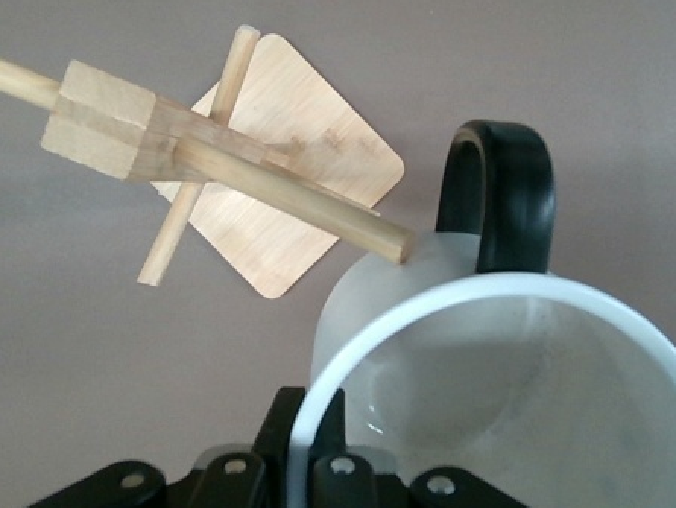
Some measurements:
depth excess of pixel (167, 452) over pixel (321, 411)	0.39 meters.
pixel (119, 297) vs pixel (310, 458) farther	Pixel (119, 297).
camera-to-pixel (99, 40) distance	0.48 meters.
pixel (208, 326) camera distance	0.50 meters.
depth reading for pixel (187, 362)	0.51 meters.
